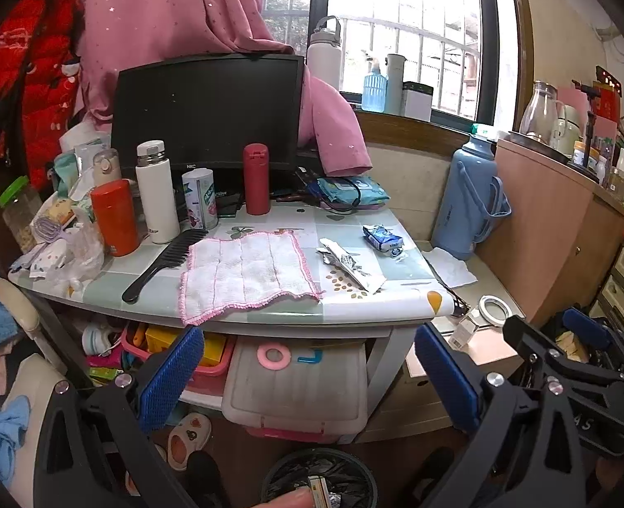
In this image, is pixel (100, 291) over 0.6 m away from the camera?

No.

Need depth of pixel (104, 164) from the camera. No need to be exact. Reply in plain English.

As far as I can tell, pixel (104, 164) is 0.37 m from the camera.

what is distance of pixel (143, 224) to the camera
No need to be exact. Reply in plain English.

As far as I can tell, pixel (143, 224) is 0.52 m from the camera.

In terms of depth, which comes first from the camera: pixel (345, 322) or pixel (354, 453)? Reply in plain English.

Of pixel (345, 322) and pixel (354, 453), the lower depth value goes to pixel (345, 322).

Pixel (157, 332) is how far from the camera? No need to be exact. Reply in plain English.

The camera sees pixel (157, 332) at a depth of 0.43 m.

